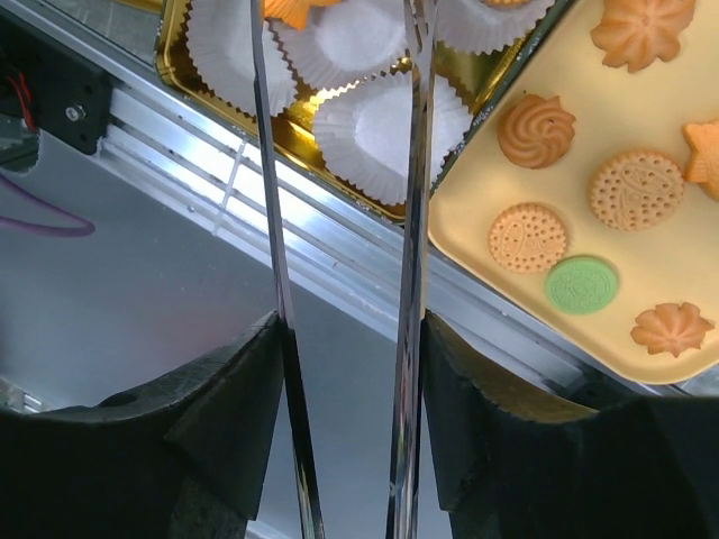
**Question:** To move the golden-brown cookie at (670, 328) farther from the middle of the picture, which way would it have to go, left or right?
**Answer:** Right

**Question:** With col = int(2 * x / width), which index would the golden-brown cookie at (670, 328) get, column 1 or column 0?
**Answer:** Column 1

